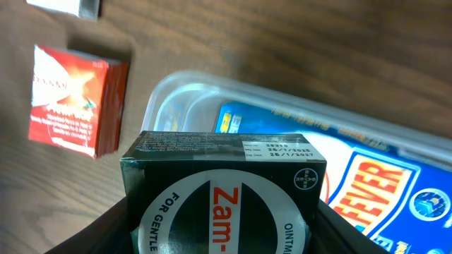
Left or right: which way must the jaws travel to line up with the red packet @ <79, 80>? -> Left.
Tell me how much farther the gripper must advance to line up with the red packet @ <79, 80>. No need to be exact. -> 4 in.
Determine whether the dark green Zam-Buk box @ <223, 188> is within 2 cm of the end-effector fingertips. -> No.
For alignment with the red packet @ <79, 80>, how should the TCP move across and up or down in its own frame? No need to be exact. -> Left by 5 in, up by 1 in.
